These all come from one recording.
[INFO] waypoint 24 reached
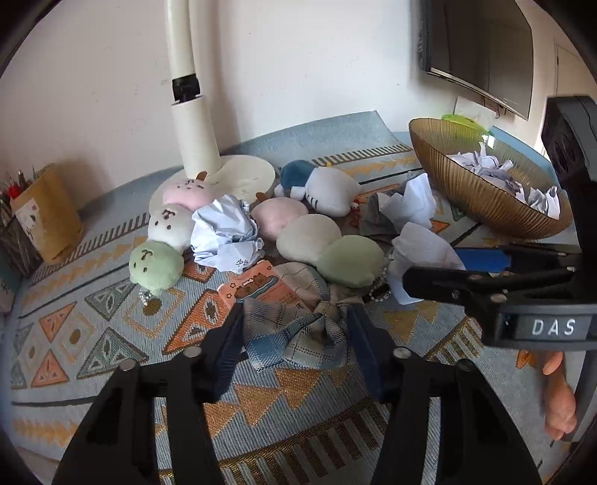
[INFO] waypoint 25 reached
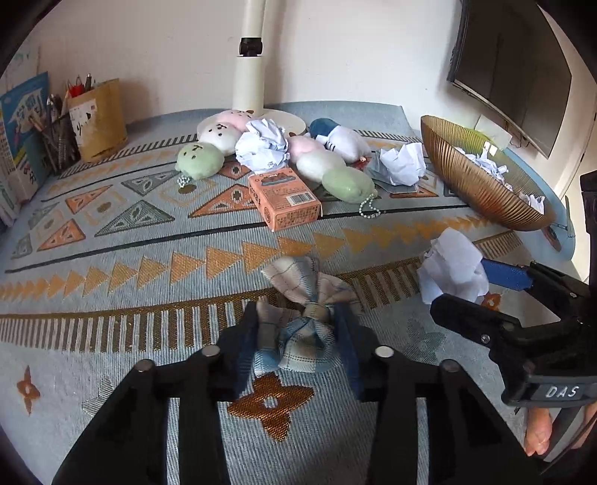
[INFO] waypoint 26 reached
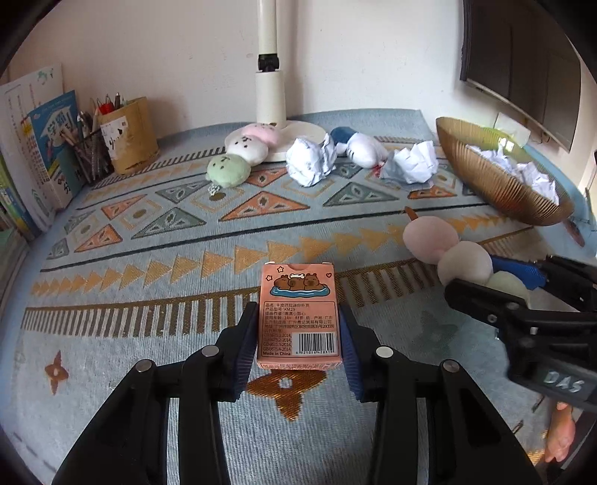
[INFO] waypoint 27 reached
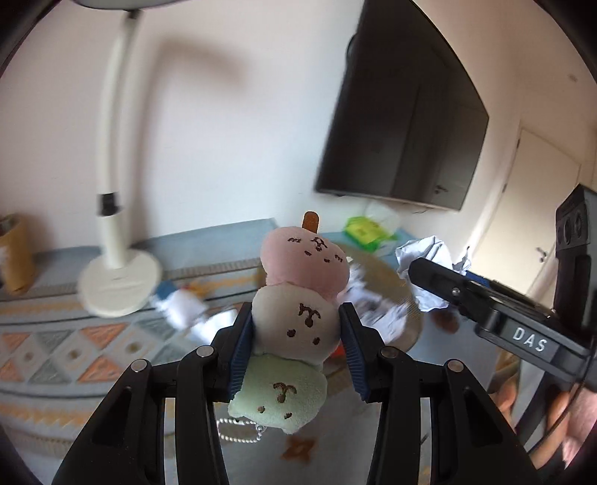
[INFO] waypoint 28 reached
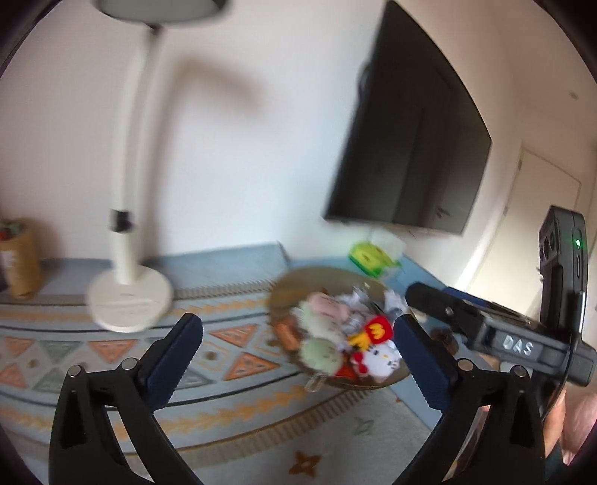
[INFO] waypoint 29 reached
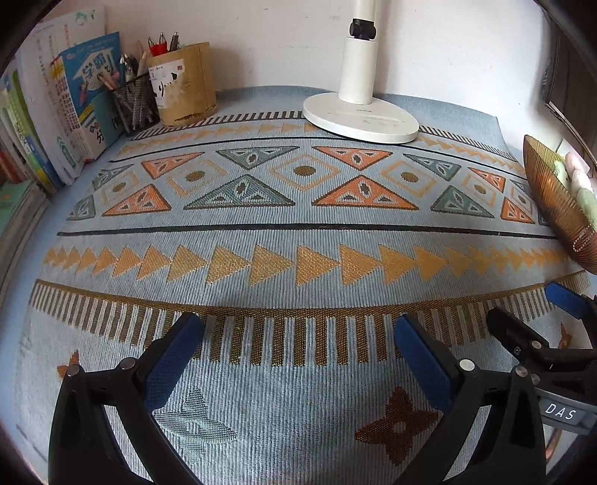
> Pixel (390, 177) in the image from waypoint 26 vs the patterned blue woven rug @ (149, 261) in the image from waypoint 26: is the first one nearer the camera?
no
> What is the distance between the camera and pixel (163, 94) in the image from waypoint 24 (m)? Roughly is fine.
approx. 0.22 m
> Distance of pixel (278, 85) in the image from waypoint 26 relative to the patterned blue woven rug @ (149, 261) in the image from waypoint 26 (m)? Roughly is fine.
approx. 0.30 m
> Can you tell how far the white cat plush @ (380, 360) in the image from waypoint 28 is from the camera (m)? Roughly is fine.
approx. 0.25 m
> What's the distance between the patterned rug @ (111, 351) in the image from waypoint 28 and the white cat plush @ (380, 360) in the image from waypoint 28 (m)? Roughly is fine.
approx. 0.37 m
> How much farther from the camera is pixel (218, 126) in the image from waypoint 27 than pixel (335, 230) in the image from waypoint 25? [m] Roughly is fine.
0.17 m
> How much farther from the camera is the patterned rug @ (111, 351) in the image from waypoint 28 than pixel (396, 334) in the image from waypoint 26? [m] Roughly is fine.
0.09 m
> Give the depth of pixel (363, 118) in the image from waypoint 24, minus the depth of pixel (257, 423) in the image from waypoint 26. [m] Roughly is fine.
0.28 m
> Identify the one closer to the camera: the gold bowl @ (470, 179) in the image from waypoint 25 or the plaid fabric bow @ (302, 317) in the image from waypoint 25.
the plaid fabric bow
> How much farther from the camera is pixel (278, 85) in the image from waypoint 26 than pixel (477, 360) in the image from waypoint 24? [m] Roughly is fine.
0.18 m
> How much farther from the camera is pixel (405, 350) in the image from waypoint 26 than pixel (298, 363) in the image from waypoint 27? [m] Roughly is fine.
0.02 m
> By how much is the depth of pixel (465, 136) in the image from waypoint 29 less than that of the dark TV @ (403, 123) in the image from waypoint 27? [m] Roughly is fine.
0.16 m
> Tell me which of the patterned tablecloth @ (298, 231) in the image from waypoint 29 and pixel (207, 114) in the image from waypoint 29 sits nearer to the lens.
the patterned tablecloth @ (298, 231) in the image from waypoint 29
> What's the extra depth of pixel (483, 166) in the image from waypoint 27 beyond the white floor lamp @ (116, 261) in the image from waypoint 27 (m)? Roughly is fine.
approx. 0.91 m
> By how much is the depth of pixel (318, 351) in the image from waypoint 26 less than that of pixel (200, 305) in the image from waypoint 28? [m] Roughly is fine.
0.27 m
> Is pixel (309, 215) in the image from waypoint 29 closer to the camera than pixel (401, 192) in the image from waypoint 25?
yes
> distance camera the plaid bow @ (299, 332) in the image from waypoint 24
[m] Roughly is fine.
approx. 0.11 m
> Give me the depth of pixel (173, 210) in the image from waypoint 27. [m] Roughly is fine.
approx. 0.40 m
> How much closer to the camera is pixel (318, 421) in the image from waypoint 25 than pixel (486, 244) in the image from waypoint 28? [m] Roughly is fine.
1.78 m
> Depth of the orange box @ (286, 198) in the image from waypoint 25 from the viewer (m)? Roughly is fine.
approx. 0.17 m
